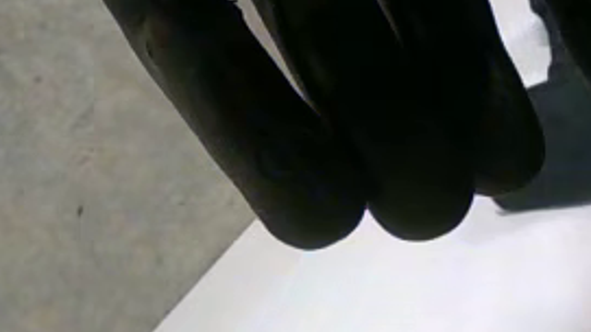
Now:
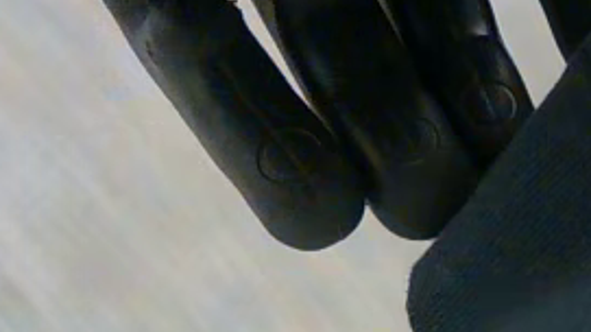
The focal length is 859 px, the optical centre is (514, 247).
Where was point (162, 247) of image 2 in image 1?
out of view
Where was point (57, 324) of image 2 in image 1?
out of view
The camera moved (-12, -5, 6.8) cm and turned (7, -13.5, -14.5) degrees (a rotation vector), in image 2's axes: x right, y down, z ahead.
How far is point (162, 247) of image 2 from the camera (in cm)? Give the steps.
Same point in image 1: out of view, so can't triangulate
Estimated depth ~ 56.8 cm
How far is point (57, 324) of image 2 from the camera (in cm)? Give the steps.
Same point in image 1: out of view, so can't triangulate
Estimated depth ~ 56.0 cm
